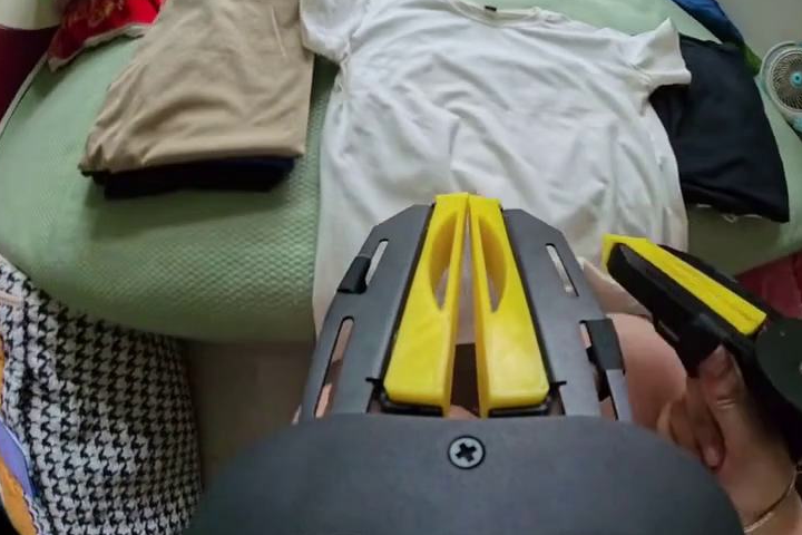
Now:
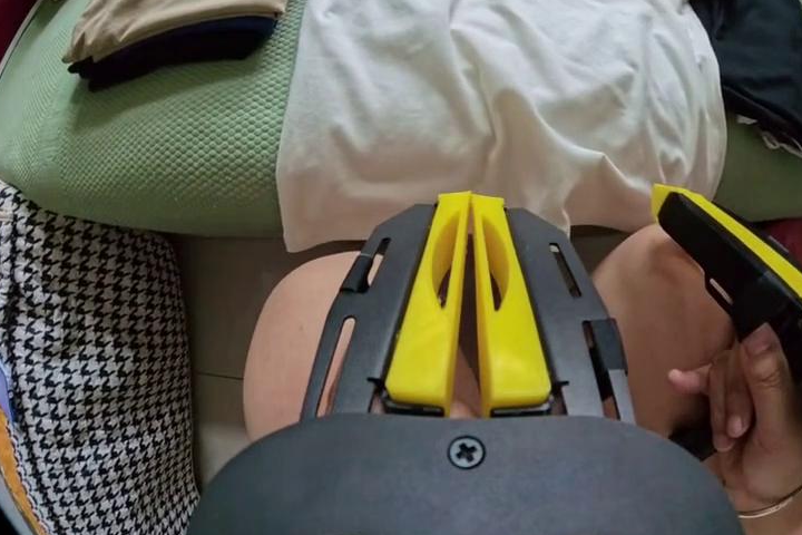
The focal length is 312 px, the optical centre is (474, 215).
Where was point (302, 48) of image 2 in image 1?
[325, 189]
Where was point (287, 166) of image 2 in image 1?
[322, 296]
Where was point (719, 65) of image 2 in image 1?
[677, 162]
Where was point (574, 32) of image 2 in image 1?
[552, 158]
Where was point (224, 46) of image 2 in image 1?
[248, 179]
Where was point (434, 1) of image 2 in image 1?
[436, 143]
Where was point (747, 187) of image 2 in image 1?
[712, 259]
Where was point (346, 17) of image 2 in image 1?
[360, 157]
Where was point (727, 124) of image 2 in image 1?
[688, 214]
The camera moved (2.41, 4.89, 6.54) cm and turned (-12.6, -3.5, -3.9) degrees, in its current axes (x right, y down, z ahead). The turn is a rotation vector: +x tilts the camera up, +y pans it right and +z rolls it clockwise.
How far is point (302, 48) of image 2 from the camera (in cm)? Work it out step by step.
Same point in image 1: (325, 189)
Lens distortion: too large to triangulate
Estimated depth ≈ 24.3 cm
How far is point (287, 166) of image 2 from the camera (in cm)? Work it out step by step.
Same point in image 1: (322, 296)
Lens distortion: too large to triangulate
Estimated depth ≈ 23.9 cm
